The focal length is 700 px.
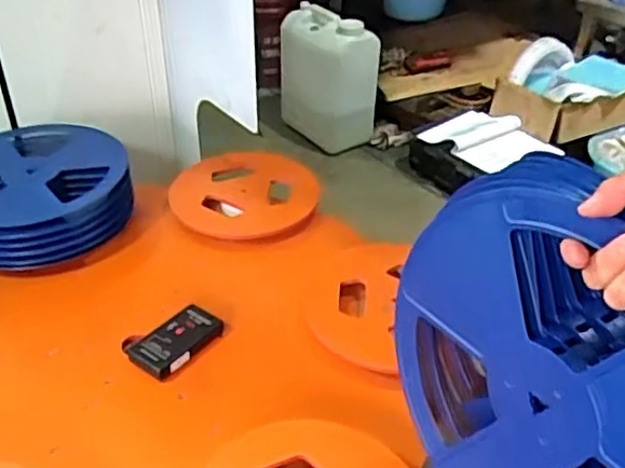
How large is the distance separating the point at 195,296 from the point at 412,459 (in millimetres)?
402

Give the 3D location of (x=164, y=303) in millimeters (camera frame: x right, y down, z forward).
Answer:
(-224, 106, 1054)

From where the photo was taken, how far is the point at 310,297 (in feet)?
3.49

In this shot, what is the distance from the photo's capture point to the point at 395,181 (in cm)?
213.6

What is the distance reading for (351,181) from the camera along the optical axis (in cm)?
210.7

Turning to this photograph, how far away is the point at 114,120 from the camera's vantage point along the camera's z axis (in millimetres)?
1376

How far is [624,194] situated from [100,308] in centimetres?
78.6

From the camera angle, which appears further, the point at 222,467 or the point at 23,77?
the point at 23,77

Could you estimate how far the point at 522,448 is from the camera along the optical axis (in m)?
0.56

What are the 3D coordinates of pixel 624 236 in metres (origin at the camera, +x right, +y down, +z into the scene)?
(0.191, 0.002, 0.438)

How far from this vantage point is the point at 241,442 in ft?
2.70

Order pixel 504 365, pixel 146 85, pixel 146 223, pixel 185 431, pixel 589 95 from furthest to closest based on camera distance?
pixel 589 95 > pixel 146 85 > pixel 146 223 > pixel 185 431 > pixel 504 365

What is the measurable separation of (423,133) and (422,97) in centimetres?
20.9

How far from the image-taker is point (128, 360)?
3.165ft

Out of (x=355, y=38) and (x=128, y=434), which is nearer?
(x=128, y=434)

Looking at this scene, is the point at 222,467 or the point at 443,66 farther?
the point at 443,66

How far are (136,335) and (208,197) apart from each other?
0.31 m

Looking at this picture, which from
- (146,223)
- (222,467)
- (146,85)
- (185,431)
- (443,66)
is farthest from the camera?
(443,66)

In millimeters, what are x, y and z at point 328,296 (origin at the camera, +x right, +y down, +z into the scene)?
(24, 92, 1045)

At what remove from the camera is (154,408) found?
914 millimetres

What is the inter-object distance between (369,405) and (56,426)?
0.40m

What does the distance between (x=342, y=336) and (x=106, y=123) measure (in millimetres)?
704

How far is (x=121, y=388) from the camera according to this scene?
92.6 centimetres
